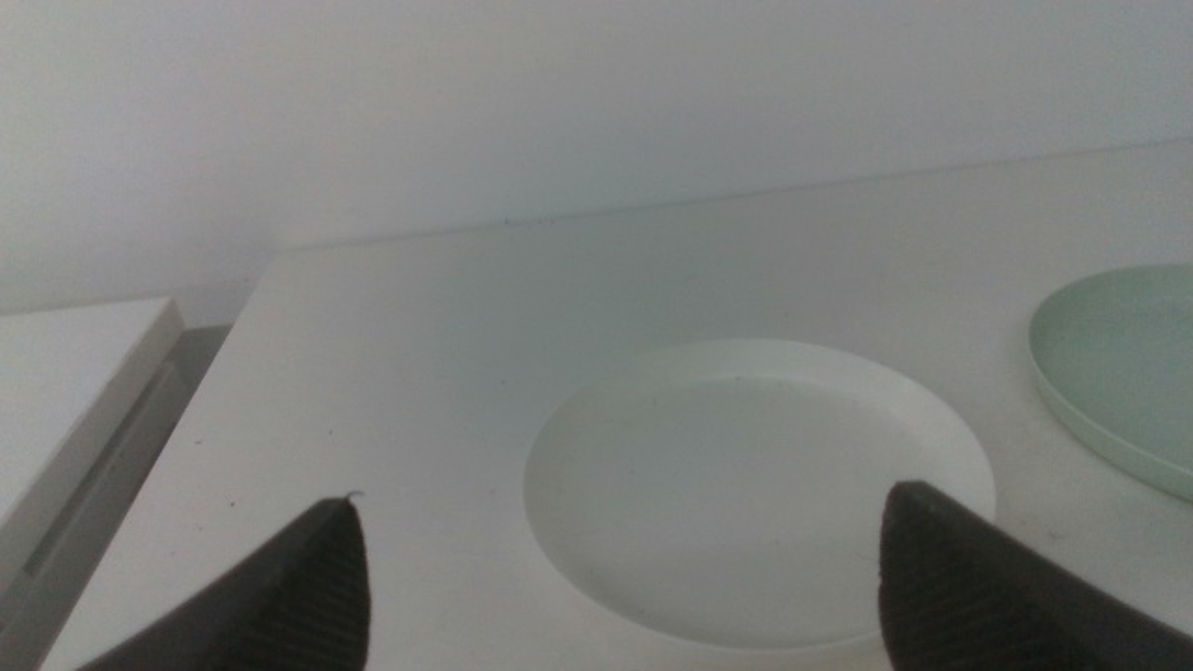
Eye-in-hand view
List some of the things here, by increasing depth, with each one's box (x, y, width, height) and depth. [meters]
- white plate: [524, 341, 471, 309]; 0.347 m
- light green plate: [1029, 265, 164, 235]; 0.404 m

